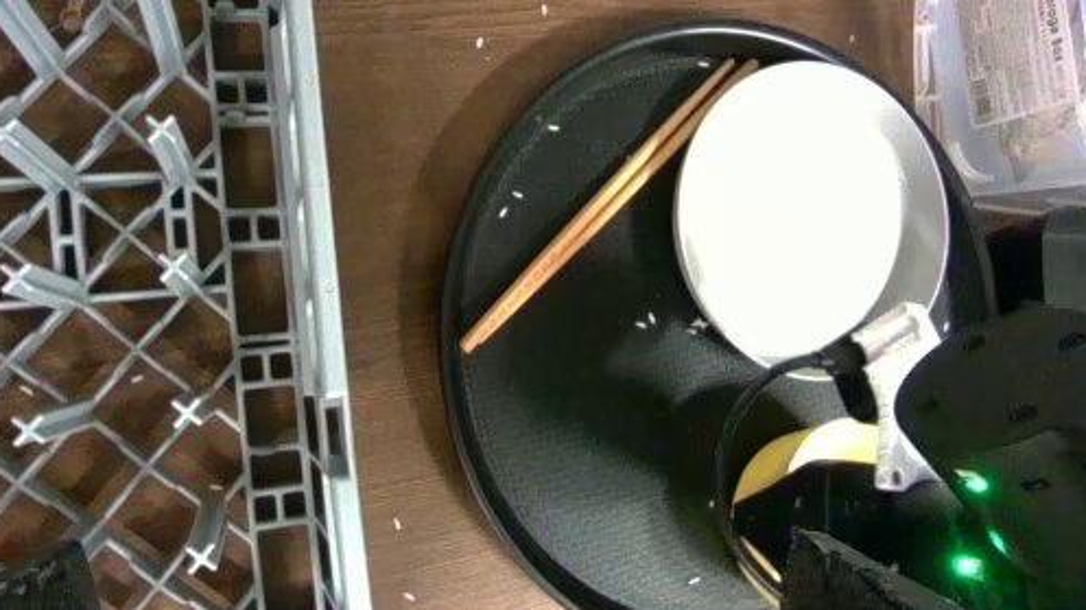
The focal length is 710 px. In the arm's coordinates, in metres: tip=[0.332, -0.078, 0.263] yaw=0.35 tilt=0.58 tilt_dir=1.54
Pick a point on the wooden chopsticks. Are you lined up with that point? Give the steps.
Wooden chopsticks: pixel (597, 202)
Where the gripper would land: (331, 448)
Gap right in the image ≈ 0.151 m
Gap up in the image ≈ 0.126 m
Image right, in the arm's axes = (cos(yaw), sin(yaw)) = (cos(0.35), sin(0.35)) = (0.939, 0.343)
Image up, in the arm's axes = (-sin(yaw), cos(yaw)) = (-0.343, 0.939)
Move = gap right * image right + gap up * image up = 0.151 * (0.939, 0.343) + 0.126 * (-0.343, 0.939) = (0.099, 0.170) m
New position = tip + move = (0.332, -0.078) + (0.099, 0.170) = (0.431, 0.092) m
Length of the move = sqrt(0.099^2 + 0.170^2) = 0.197 m
Lined up (within 0.02 m)? 0.197 >= 0.02, so no
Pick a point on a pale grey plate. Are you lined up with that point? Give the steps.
Pale grey plate: pixel (809, 202)
Where the gripper would land: (331, 448)
Gap right in the image ≈ 0.296 m
Gap up in the image ≈ 0.137 m
Image right, in the arm's axes = (cos(yaw), sin(yaw)) = (cos(0.35), sin(0.35)) = (0.939, 0.343)
Image up, in the arm's axes = (-sin(yaw), cos(yaw)) = (-0.343, 0.939)
Move = gap right * image right + gap up * image up = 0.296 * (0.939, 0.343) + 0.137 * (-0.343, 0.939) = (0.231, 0.230) m
New position = tip + move = (0.332, -0.078) + (0.231, 0.230) = (0.563, 0.152) m
Length of the move = sqrt(0.231^2 + 0.230^2) = 0.326 m
Lined up (within 0.02 m)? 0.326 >= 0.02, so no
